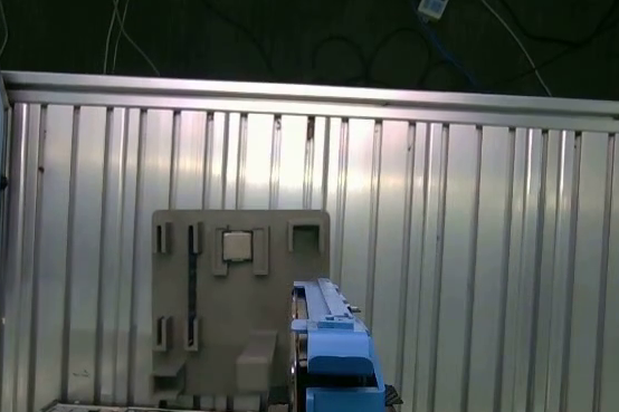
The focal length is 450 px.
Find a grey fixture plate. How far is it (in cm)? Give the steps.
Position in the image: (240, 296)
Edges: (237, 410), (241, 210)
Size in the image = sqrt((241 - 237)^2 + (410 - 210)^2) = 200 px
True size ≈ 23.7 cm
Distance = focal length * true size / size in the image = 450 * 23.7 / 200 = 53.3 cm
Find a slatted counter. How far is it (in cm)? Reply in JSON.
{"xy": [482, 275], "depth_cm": 52.8}
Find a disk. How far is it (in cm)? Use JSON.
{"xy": [331, 346], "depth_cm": 12.2}
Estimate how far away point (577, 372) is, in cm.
52.8
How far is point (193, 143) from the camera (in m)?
0.528
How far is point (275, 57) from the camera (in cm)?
135.7
